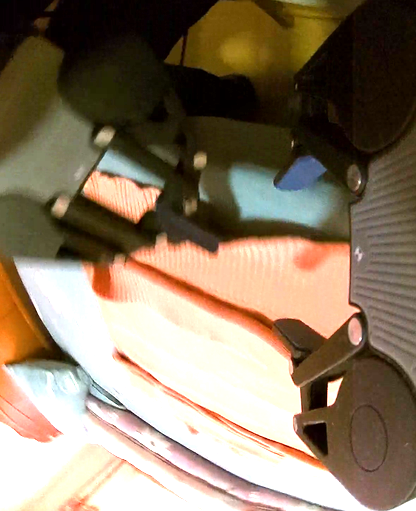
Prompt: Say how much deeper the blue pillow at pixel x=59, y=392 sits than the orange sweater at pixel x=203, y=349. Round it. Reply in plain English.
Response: Looks like 59cm.

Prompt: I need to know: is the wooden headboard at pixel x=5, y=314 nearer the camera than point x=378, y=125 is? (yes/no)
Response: No.

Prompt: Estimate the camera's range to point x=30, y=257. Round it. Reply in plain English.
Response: About 11cm.

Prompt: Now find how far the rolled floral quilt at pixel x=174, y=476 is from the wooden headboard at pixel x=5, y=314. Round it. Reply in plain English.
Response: That's roughly 91cm.

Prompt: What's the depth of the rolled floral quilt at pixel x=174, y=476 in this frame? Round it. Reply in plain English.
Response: That's 75cm.

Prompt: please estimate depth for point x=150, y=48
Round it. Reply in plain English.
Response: Its depth is about 8cm.

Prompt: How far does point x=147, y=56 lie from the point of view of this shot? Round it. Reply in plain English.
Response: It's 8cm away.

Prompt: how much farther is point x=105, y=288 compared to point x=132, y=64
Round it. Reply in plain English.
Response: The gap is 24cm.

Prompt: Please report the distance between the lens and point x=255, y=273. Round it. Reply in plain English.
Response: Depth: 20cm.

